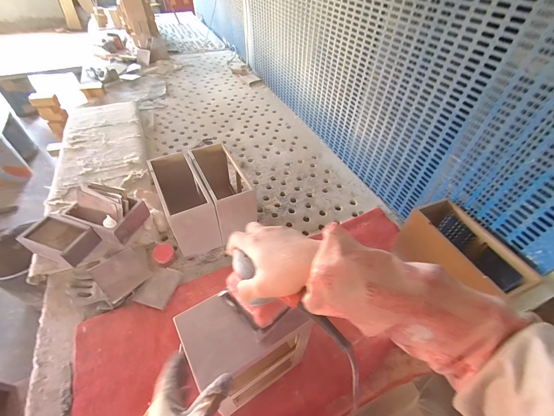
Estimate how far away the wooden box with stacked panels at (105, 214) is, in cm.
78.0
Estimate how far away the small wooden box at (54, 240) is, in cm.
72.3
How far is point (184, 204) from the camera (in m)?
0.757
